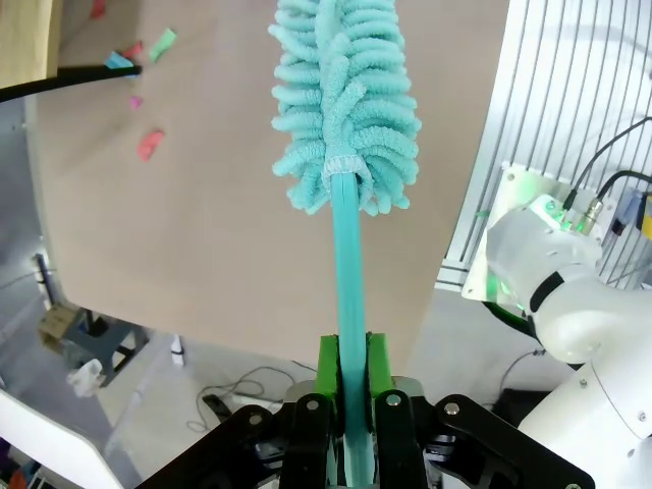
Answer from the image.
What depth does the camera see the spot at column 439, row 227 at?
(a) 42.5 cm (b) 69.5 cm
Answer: (a)
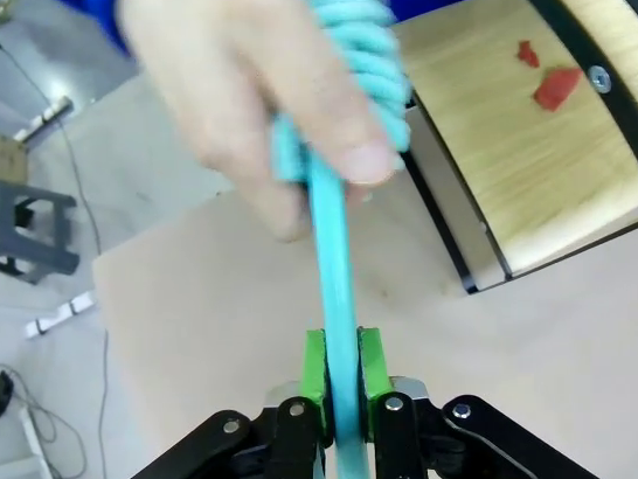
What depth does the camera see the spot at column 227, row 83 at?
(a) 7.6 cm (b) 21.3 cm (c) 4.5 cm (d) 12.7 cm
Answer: (d)
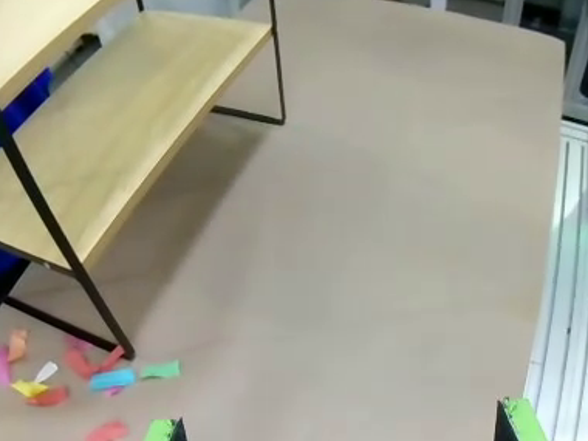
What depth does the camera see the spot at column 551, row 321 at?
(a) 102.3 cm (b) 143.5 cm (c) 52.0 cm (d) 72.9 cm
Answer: (d)
